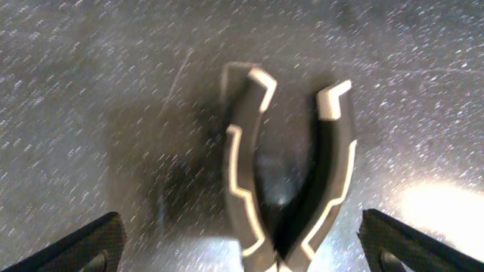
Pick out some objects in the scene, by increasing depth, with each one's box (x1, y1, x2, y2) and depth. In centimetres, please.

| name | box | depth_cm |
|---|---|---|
| black curved strap | [284, 80, 356, 272] | 10.6 |
| black curved strap | [223, 68, 277, 272] | 10.6 |

